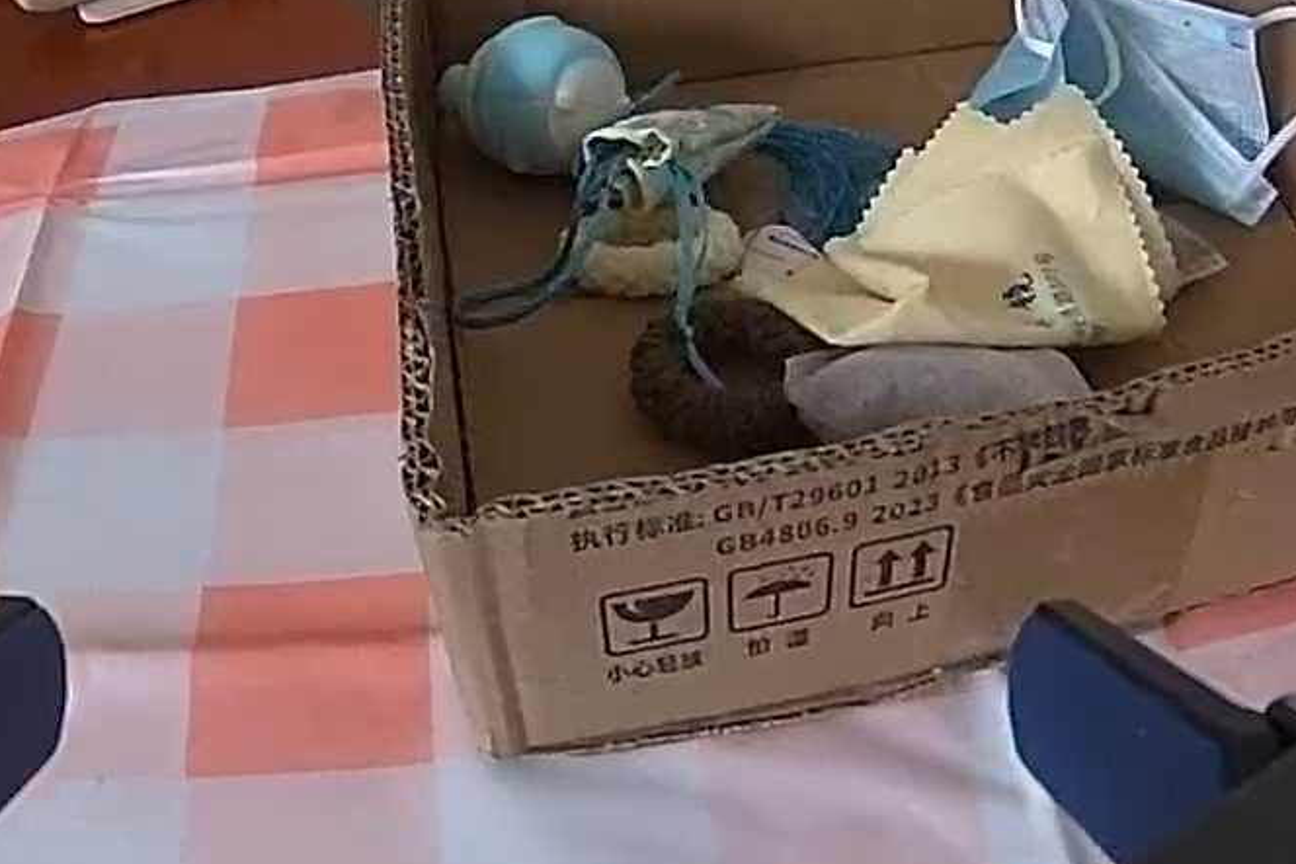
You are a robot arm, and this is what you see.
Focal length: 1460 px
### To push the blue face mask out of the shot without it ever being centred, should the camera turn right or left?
left

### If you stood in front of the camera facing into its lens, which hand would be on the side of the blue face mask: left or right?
left

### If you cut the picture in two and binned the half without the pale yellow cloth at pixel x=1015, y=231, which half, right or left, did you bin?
left

